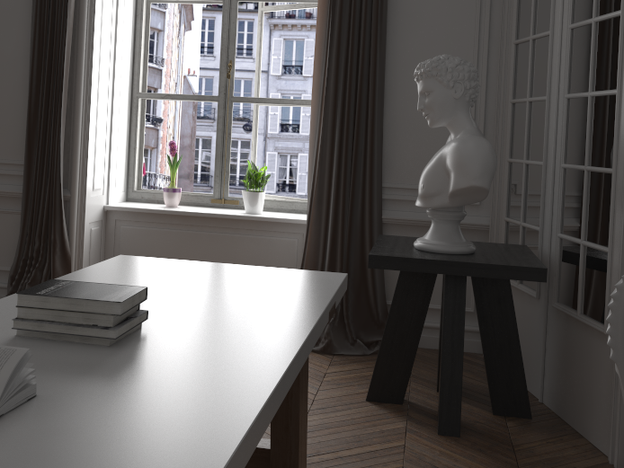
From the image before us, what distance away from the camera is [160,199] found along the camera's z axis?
583 cm

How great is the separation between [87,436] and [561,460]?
252cm

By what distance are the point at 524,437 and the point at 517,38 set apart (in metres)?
2.15

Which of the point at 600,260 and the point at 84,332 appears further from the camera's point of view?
the point at 600,260

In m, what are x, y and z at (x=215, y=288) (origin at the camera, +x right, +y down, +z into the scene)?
(-0.31, 0.17, 2.59)

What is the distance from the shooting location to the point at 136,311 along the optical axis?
6.62 ft

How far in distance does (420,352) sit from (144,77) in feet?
9.40

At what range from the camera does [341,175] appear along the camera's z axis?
4836 mm

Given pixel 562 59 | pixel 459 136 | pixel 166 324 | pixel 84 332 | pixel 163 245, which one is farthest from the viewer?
pixel 163 245

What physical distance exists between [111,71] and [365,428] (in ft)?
10.3

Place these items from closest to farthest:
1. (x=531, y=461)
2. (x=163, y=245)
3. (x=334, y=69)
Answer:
1. (x=531, y=461)
2. (x=334, y=69)
3. (x=163, y=245)

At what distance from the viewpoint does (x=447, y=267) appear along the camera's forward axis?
11.4 feet

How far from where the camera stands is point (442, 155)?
11.7ft

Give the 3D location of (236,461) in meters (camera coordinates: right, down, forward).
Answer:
(-0.12, 0.37, 1.34)

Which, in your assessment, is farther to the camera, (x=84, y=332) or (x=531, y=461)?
(x=531, y=461)

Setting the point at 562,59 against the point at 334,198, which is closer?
the point at 562,59

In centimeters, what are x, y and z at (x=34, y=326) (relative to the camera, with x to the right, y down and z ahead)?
(-65, 21, 187)

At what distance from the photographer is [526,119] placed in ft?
13.9

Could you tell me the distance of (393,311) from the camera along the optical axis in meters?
3.86

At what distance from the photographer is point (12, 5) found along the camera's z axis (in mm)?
5139

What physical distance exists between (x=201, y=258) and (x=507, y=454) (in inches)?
107

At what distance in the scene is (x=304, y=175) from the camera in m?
8.57

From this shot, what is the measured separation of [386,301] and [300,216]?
3.17 ft
